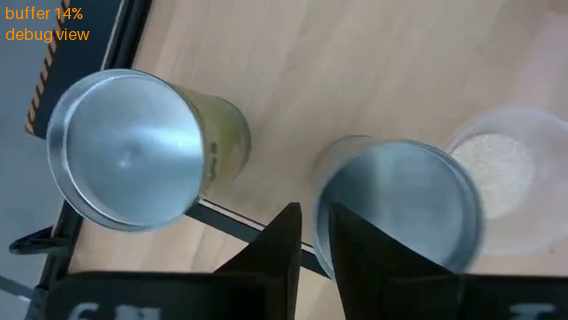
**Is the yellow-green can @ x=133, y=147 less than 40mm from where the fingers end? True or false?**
false

